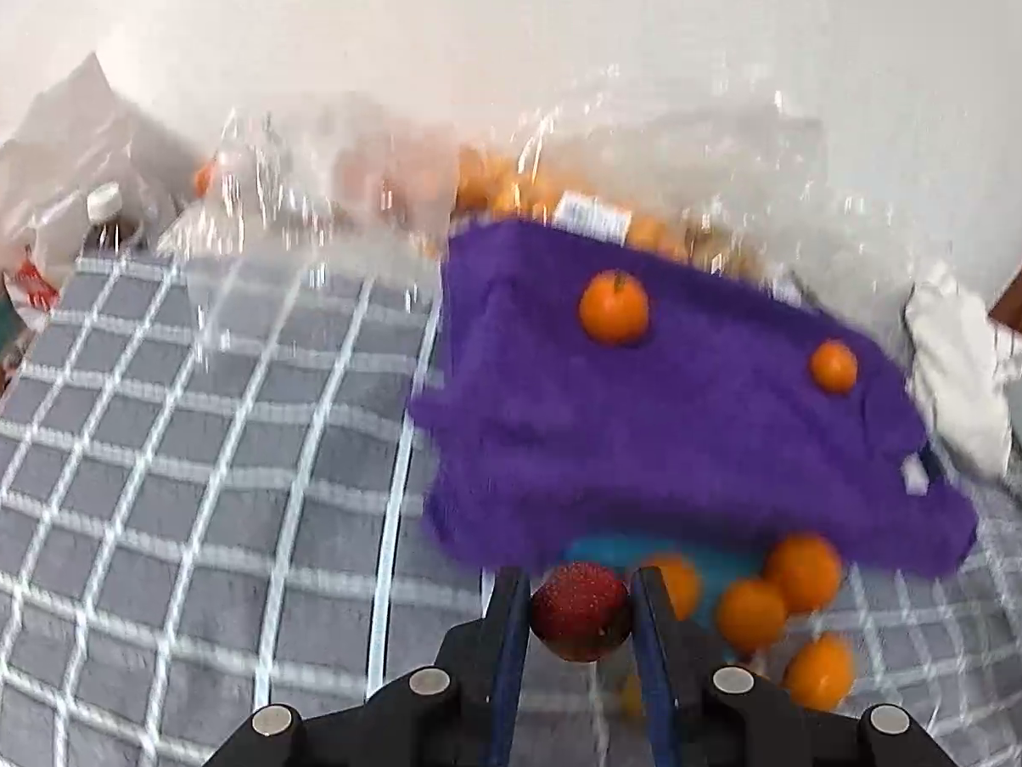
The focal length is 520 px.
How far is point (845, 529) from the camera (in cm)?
24.7
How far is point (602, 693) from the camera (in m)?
0.19
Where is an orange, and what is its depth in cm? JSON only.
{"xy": [820, 674], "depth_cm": 20.0}
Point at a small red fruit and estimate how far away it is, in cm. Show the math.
Location: (579, 609)
Opposite edges: (547, 646), (618, 575)
Span in pixels = sqrt((618 - 547)^2 + (646 - 575)^2) = 100 px
True span: about 2.4 cm
Distance from the camera = focal length * true span / span in pixels = 520 * 2.4 / 100 = 12.5 cm
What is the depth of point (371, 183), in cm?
28.4
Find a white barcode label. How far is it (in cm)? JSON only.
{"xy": [579, 206], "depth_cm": 37.6}
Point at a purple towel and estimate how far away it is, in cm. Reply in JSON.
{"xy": [702, 432], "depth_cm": 29.7}
